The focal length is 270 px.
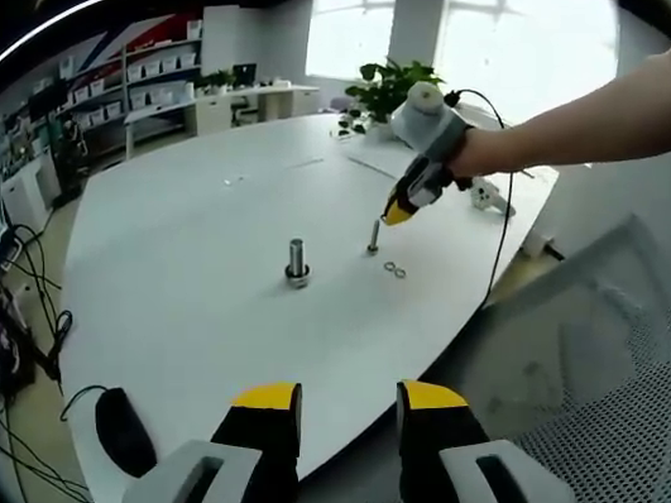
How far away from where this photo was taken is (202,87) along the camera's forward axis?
9.528ft

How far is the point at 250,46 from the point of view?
4.23 metres

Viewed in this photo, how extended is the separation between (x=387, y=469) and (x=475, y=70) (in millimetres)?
3048

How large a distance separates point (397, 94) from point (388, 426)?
1035 millimetres

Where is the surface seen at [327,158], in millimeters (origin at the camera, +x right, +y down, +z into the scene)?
(-24, -282, 780)

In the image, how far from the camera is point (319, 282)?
37.9cm

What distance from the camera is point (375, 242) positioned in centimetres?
43.3

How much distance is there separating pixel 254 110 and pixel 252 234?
15.112 ft

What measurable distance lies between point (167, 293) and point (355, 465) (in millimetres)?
336

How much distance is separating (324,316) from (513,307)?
0.881 feet

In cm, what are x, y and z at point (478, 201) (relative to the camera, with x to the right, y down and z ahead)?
(36.8, -13.4, 61.7)

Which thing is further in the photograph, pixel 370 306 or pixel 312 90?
pixel 312 90

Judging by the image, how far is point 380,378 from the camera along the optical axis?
27.1cm

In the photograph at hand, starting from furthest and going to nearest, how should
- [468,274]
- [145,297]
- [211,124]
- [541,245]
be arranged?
1. [211,124]
2. [541,245]
3. [468,274]
4. [145,297]

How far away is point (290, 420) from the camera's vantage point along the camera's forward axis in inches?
2.90

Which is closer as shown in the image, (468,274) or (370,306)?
(370,306)

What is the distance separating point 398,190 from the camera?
361 mm

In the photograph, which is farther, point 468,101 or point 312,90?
point 312,90

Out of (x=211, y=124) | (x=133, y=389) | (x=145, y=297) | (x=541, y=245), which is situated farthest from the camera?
(x=211, y=124)

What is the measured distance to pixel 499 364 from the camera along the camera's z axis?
0.875ft

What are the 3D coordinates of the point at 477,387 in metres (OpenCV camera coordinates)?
(0.174, 0.166, 0.266)

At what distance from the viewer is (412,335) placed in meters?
0.32

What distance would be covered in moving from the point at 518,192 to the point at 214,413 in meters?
1.04
